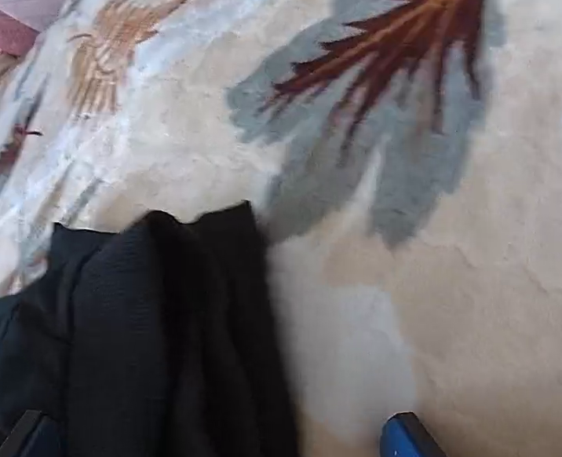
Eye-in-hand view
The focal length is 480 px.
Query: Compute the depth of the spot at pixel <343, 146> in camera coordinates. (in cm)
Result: I'd estimate 15.8 cm.
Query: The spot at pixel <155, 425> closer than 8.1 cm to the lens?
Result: no
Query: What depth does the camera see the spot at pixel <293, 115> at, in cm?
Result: Depth: 17.8 cm.
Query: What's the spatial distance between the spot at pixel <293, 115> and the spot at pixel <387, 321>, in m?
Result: ~0.089 m
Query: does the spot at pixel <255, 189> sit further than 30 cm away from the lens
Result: no
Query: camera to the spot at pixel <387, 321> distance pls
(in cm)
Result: 12.5 cm from the camera.
